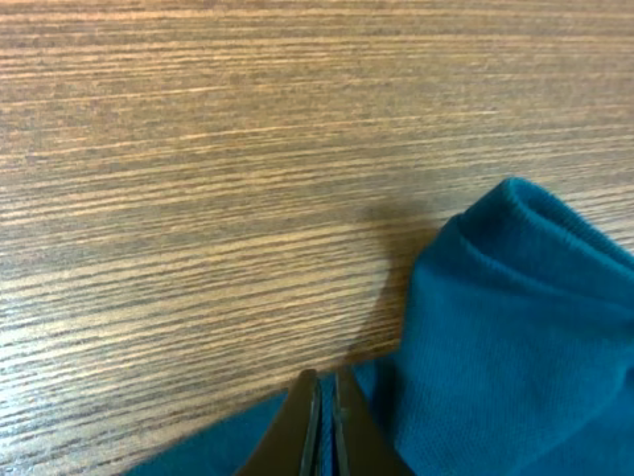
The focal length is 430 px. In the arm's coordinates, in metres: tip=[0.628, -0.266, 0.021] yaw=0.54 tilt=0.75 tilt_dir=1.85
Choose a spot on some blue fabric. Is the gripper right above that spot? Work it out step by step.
Blue fabric: at (565, 370)
Where the gripper would land: (307, 384)
Gap right in the image ≈ 0.073 m
Gap up in the image ≈ 0.004 m
Image right, in the arm's axes = (cos(yaw), sin(yaw)) = (cos(0.54), sin(0.54)) = (0.858, 0.514)
Image up, in the arm's axes = (-sin(yaw), cos(yaw)) = (-0.514, 0.858)
Move = gap right · image right + gap up · image up = 0.073 · (0.858, 0.514) + 0.004 · (-0.514, 0.858) = (0.061, 0.041) m
Target = tip + move = (0.628, -0.266) + (0.061, 0.041) = (0.689, -0.225) m
Distance to move = √(0.061² + 0.041²) = 0.073 m
Lined up (within 0.02 m)? 0.073 ≥ 0.02, so no
